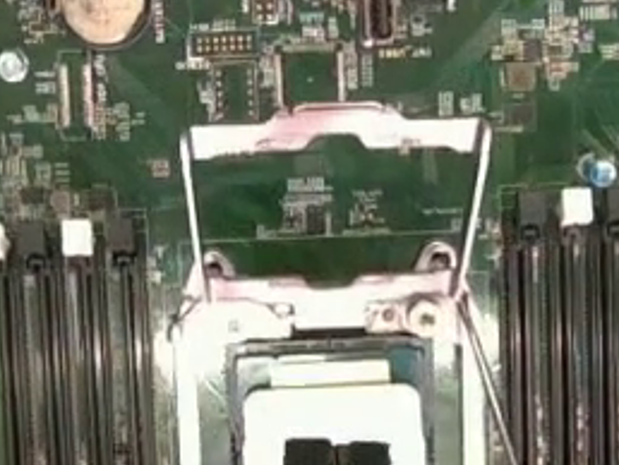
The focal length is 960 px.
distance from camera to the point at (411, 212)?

23.6cm

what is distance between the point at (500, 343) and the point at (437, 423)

2.5cm

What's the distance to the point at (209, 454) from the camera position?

24.4cm

